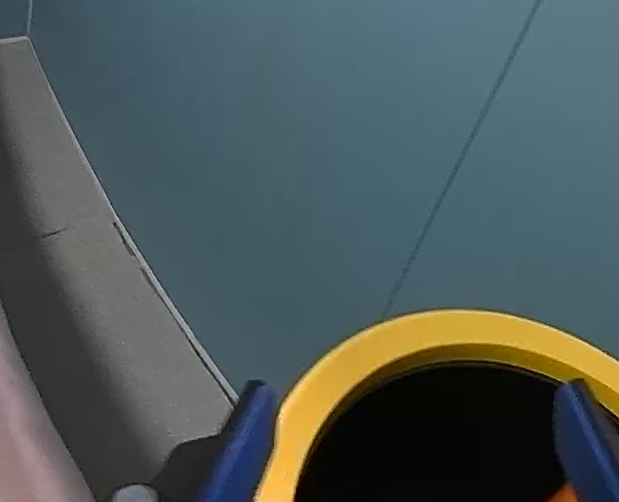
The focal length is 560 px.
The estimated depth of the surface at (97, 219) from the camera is 104.1 cm.
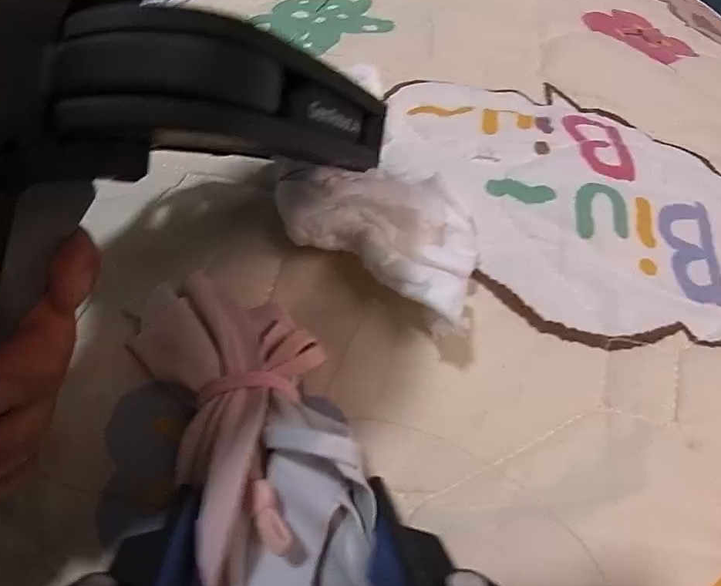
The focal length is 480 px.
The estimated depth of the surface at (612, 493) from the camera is 10.6 cm.
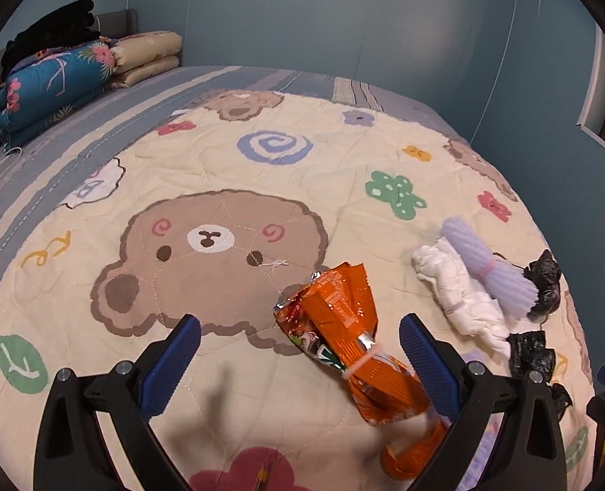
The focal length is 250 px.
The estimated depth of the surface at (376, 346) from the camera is 14.1 cm.
